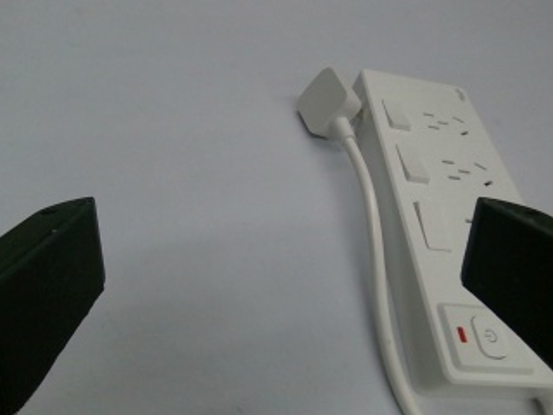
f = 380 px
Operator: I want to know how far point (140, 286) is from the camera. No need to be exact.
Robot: 17 cm
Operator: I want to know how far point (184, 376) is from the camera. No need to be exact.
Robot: 15 cm
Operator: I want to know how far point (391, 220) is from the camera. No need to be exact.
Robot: 21 cm
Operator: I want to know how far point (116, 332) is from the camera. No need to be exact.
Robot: 16 cm
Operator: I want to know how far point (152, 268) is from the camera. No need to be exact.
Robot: 18 cm
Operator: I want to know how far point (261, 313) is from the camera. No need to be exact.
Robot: 18 cm
